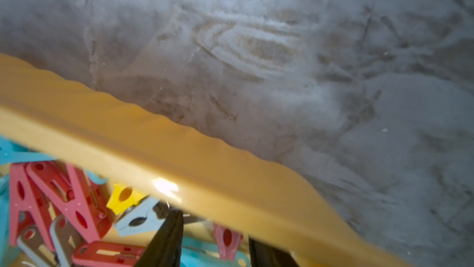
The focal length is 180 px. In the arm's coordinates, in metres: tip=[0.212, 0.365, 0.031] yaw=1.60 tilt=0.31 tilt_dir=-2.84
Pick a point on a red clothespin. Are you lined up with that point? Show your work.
Red clothespin: at (80, 201)
Spot straight below the gripper: (219, 200)
Offset right in the picture ≈ -0.076 m
Offset up in the picture ≈ 0.005 m
Picture right, in the arm's axes = (cos(yaw), sin(yaw)) = (cos(1.60), sin(1.60)) = (-0.029, 1.000)
Picture up, in the arm's axes = (-sin(yaw), cos(yaw)) = (-1.000, -0.029)
Move = offset right · picture right + offset up · picture up = -0.076 · (-0.029, 1.000) + 0.005 · (-1.000, -0.029) = (-0.003, -0.076) m
New position = tip + move = (0.212, 0.365) + (-0.003, -0.076) = (0.209, 0.289) m
Length of the move = √((-0.003)² + (-0.076)²) = 0.076 m
Lined up (within 0.02 m)? 0.076 ≥ 0.02, so no
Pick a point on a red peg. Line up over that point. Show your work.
Red peg: at (28, 201)
Spot straight below the gripper: (219, 200)
Offset right in the picture ≈ -0.109 m
Offset up in the picture ≈ 0.002 m
Picture right, in the arm's axes = (cos(yaw), sin(yaw)) = (cos(1.60), sin(1.60)) = (-0.029, 1.000)
Picture up, in the arm's axes = (-sin(yaw), cos(yaw)) = (-1.000, -0.029)
Move = offset right · picture right + offset up · picture up = -0.109 · (-0.029, 1.000) + 0.002 · (-1.000, -0.029) = (0.001, -0.109) m
New position = tip + move = (0.212, 0.365) + (0.001, -0.109) = (0.213, 0.256) m
Length of the move = √(0.001² + (-0.109)²) = 0.109 m
Lined up already (within 0.02 m)? 0.109 ≥ 0.02, so no
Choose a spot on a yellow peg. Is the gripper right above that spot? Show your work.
Yellow peg: at (125, 197)
Spot straight below the gripper: (219, 200)
Offset right in the picture ≈ -0.054 m
Offset up in the picture ≈ 0.005 m
Picture right, in the arm's axes = (cos(yaw), sin(yaw)) = (cos(1.60), sin(1.60)) = (-0.029, 1.000)
Picture up, in the arm's axes = (-sin(yaw), cos(yaw)) = (-1.000, -0.029)
Move = offset right · picture right + offset up · picture up = -0.054 · (-0.029, 1.000) + 0.005 · (-1.000, -0.029) = (-0.003, -0.054) m
New position = tip + move = (0.212, 0.365) + (-0.003, -0.054) = (0.209, 0.311) m
Length of the move = √((-0.003)² + (-0.054)²) = 0.054 m
Lined up (within 0.02 m)? 0.054 ≥ 0.02, so no
